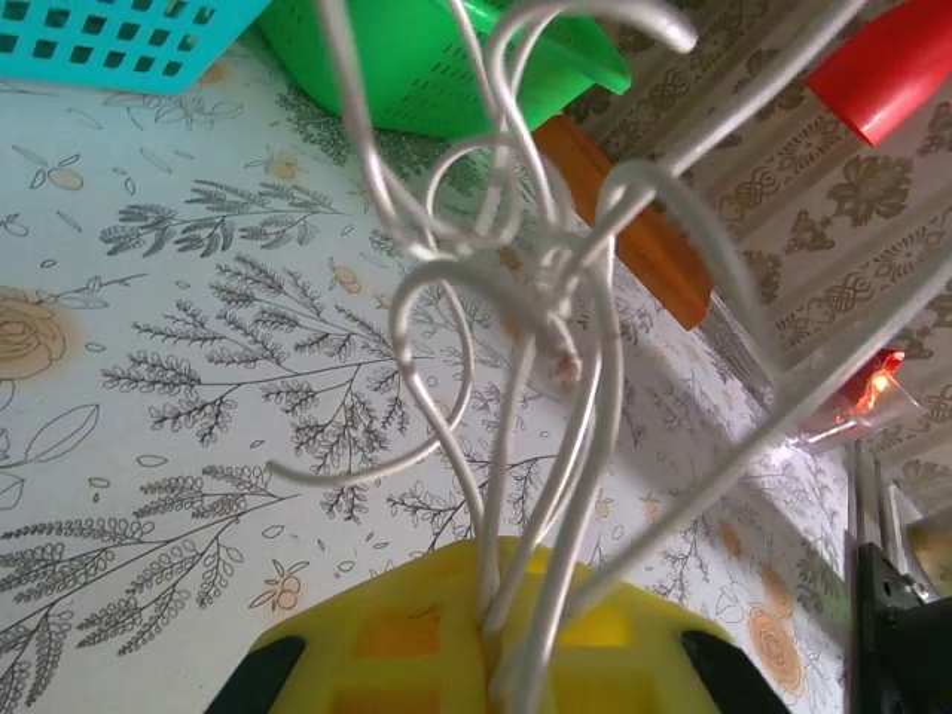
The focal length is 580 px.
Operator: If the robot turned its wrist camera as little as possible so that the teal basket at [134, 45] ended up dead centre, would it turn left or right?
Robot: left
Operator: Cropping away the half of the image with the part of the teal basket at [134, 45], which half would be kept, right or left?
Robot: right
